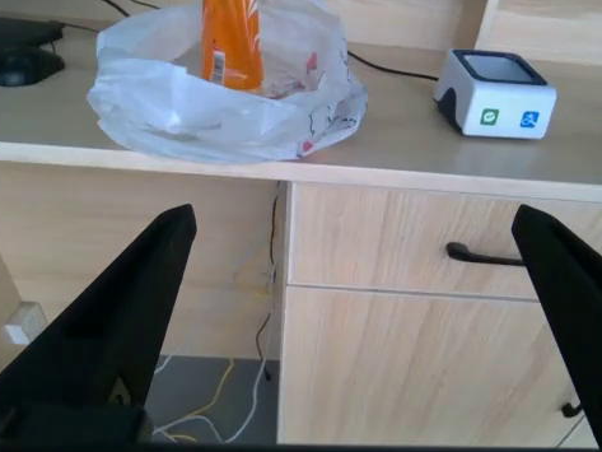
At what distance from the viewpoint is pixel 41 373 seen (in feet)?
0.235

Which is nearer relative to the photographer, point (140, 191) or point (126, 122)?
point (126, 122)

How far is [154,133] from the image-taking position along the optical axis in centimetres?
32.3

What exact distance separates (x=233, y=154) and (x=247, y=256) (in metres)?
0.708

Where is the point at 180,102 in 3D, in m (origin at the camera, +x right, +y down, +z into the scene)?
(-0.076, -0.078, 0.271)

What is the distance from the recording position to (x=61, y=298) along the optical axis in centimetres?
120.6

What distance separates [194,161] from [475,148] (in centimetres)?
27.7

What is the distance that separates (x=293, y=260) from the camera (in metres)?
0.439

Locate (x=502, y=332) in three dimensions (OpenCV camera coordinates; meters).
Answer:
(0.246, 0.130, 0.489)

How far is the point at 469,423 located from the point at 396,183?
43.5 cm

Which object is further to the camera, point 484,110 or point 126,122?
point 484,110

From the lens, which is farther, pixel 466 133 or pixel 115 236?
pixel 115 236

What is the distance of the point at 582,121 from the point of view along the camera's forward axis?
19.99 inches

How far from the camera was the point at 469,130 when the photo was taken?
0.433 meters

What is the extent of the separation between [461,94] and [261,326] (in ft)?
2.939

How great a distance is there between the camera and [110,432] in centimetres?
6.4

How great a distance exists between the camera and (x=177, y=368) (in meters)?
1.230

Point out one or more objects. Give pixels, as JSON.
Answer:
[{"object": "bag", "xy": [225, 85]}]
